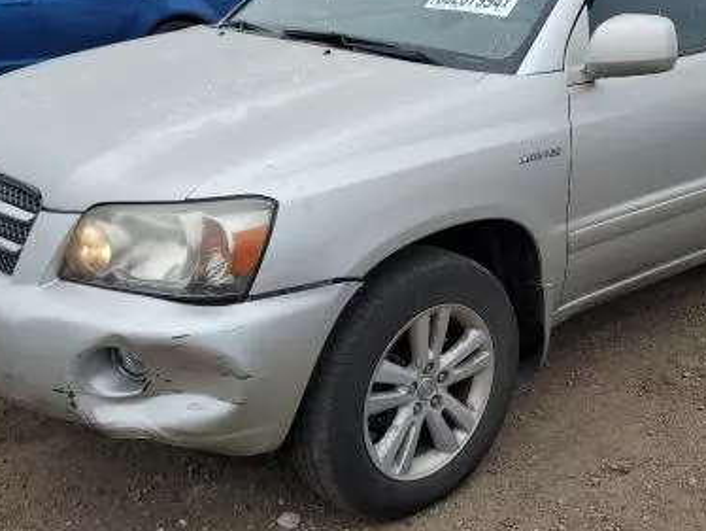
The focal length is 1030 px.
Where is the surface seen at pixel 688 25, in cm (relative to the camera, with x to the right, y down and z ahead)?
(118, -85, 352)

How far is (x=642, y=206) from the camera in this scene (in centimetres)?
337

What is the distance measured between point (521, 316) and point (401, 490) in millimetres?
698

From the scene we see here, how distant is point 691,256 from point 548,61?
1.16 m

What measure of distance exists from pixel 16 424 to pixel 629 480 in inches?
76.3

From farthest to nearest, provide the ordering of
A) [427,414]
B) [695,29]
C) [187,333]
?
[695,29] > [427,414] > [187,333]

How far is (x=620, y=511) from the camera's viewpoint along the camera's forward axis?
299cm

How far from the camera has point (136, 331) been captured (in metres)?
2.40

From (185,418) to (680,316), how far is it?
255cm

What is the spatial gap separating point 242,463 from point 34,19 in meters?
5.31

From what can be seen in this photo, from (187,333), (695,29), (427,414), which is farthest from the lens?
(695,29)

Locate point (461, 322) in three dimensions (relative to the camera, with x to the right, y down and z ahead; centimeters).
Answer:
(31, 16, 293)

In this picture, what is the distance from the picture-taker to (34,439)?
3.33 metres

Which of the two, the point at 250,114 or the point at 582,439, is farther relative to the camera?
the point at 582,439

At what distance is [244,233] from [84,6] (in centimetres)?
589

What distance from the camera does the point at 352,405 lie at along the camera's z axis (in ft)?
8.73

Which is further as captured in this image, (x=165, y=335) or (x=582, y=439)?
(x=582, y=439)

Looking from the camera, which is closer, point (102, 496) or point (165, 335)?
point (165, 335)

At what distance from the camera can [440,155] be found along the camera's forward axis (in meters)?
2.71

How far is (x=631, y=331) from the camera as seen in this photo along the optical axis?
4.15m

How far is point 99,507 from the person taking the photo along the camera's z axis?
3030 mm

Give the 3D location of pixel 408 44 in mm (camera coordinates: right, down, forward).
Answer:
(176, -700, 3226)

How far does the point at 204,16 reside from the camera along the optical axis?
8187 millimetres
